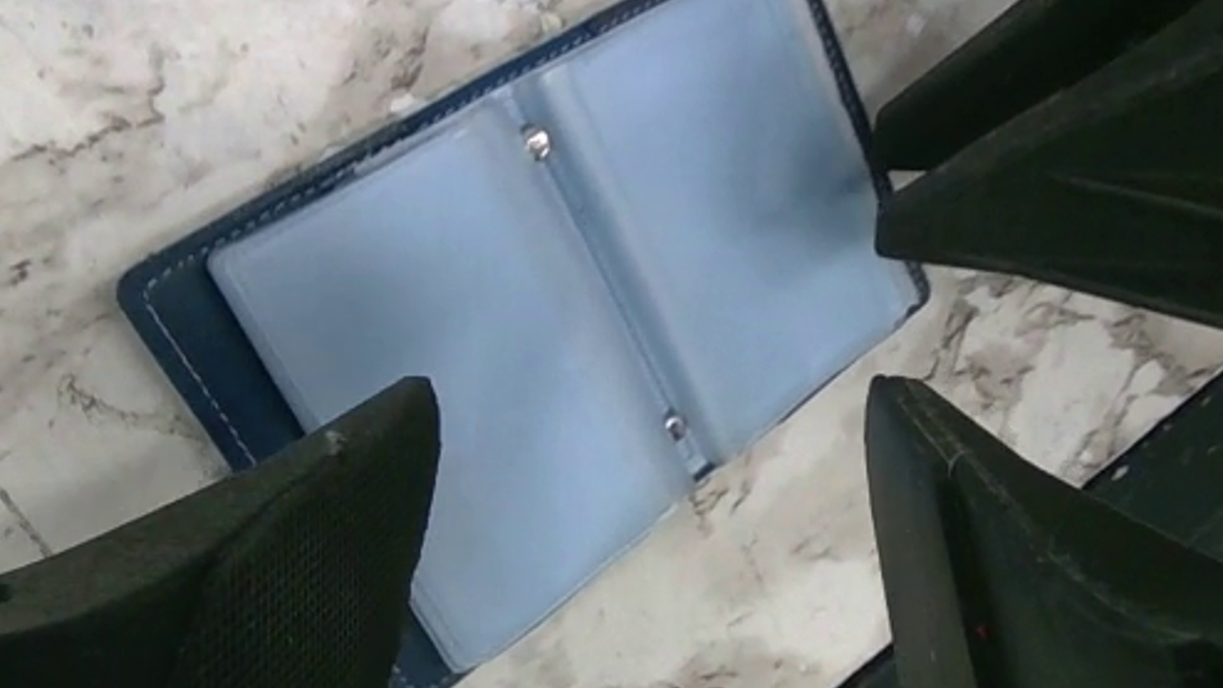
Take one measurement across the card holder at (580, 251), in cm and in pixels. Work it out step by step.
True size ≈ 9.9 cm
Opposite edges: (444, 101), (696, 479)
Size in pixels = √((696 - 444)² + (479 - 101)²) = 454 px
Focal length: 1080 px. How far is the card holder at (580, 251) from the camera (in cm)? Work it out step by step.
Distance from the camera = focal length · true size / size in pixels = 1080 · 9.9 / 454 = 23.6 cm
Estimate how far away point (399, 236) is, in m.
0.20
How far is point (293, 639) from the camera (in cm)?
9.1
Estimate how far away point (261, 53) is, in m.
0.19
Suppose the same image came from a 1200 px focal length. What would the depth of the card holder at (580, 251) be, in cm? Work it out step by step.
Distance from the camera = focal length · true size / size in pixels = 1200 · 9.9 / 454 = 26.2 cm
